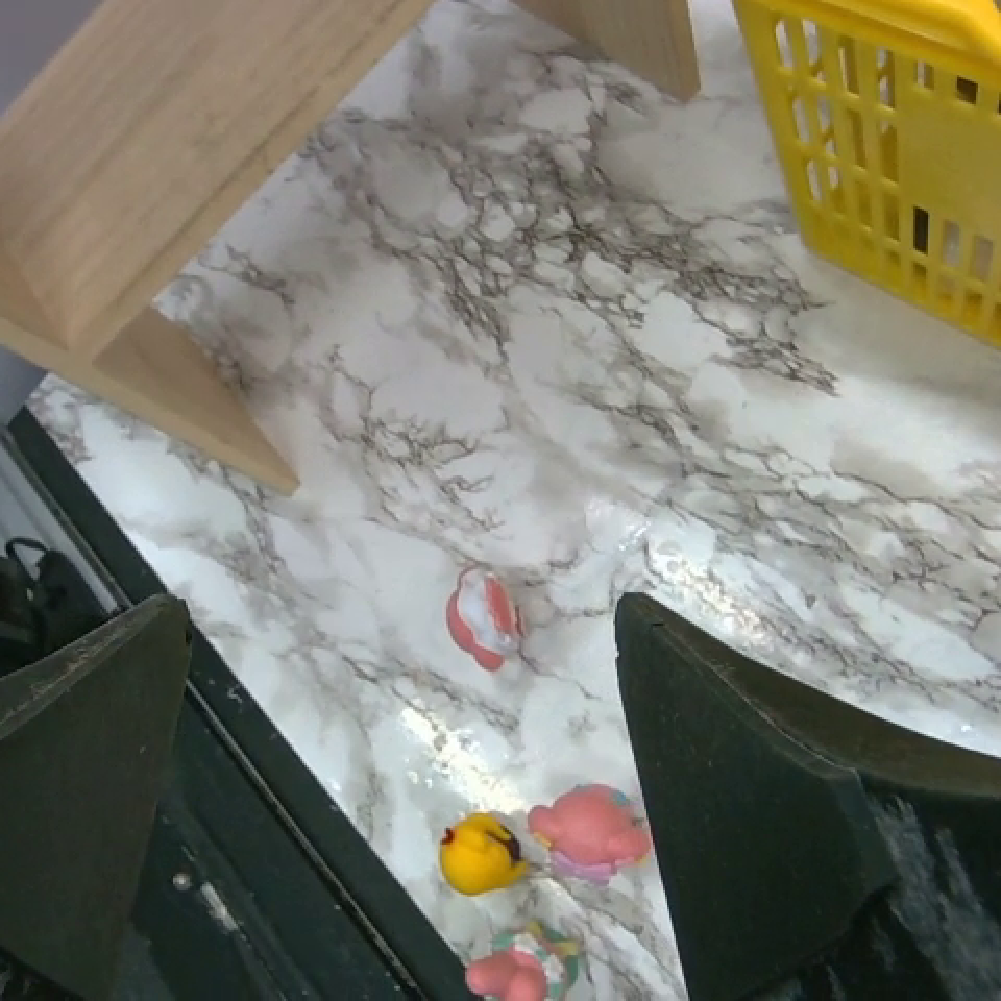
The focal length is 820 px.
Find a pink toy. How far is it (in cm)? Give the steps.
Pixel: (589, 828)
Edge pixels: (551, 857), (631, 808)
Size in the image = sqrt((631 - 551)^2 + (857 - 808)^2) = 94 px
Actual size ≈ 4.7 cm
Depth = focal length * actual size / size in the image = 820 * 4.7 / 94 = 41.0 cm
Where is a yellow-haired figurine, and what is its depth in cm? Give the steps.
Pixel: (478, 849)
Edge pixels: (465, 819), (493, 889)
Size in the image = sqrt((493 - 465)^2 + (889 - 819)^2) = 75 px
Actual size ≈ 3.7 cm
Depth = focal length * actual size / size in the image = 820 * 3.7 / 75 = 40.5 cm
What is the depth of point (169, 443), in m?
0.656
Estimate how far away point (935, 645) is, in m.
0.404
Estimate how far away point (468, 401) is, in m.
0.554
